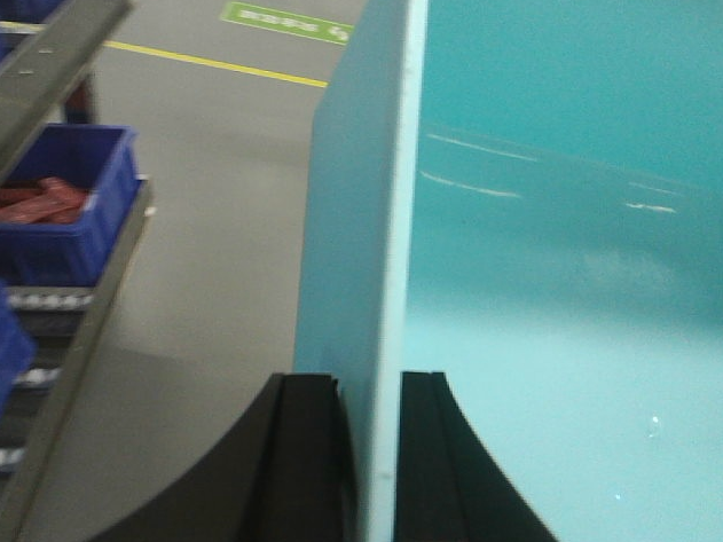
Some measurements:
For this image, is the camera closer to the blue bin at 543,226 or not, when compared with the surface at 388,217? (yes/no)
No.
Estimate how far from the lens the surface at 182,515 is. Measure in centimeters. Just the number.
7.4
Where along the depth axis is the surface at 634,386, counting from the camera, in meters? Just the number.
0.234
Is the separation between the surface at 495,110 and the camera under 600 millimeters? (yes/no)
Yes.
